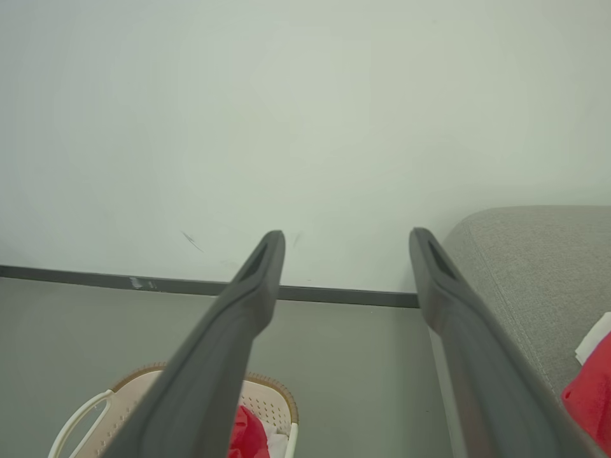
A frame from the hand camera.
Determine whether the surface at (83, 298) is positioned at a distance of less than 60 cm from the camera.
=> nope
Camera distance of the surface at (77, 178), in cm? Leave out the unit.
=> 73
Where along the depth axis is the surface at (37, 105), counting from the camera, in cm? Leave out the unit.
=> 65
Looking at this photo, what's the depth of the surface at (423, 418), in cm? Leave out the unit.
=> 54
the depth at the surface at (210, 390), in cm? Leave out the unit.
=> 6
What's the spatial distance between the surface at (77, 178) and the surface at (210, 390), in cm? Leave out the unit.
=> 84
